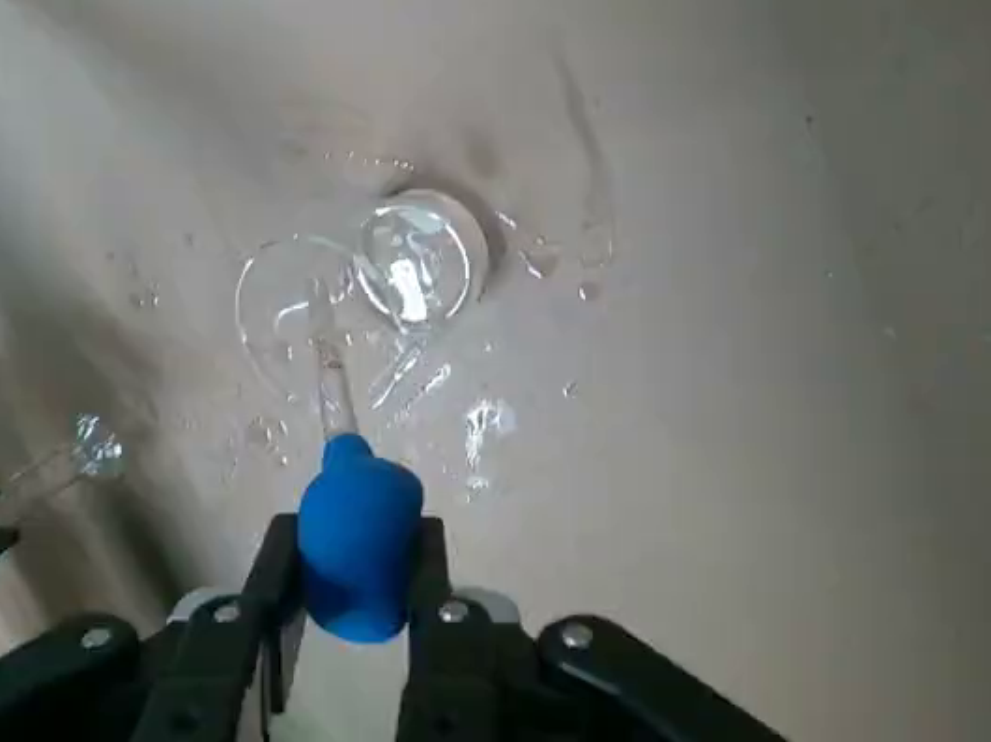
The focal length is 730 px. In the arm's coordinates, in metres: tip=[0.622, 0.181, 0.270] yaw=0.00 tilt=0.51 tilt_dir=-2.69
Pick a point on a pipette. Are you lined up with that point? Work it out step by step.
Pipette: pixel (361, 539)
Going straight down, the gripper lands at: (614, 250)
Error right in the picture ≈ 0.009 m, ignoring height (the point only appears left of the landing spot because of the viewpoint)
Error up in the picture ≈ 0.017 m, ignoring height (the point only appears below the landing spot because of the viewpoint)
Picture right, in the arm's axes = (cos(yaw), sin(yaw)) = (cos(0.00), sin(0.00)) = (1.000, 0.000)
Picture up, in the arm's axes = (-sin(yaw), cos(yaw)) = (0.000, 1.000)
Move = error right · picture right + error up · picture up = 0.009 · (1.000, 0.000) + 0.017 · (0.000, 1.000) = (0.009, 0.017) m
New position = tip + move = (0.622, 0.181) + (0.009, 0.017) = (0.631, 0.198) m
Distance to move = √(0.009² + 0.017²) = 0.019 m
Lined up (within 0.02 m)? 0.019 < 0.02, so yes
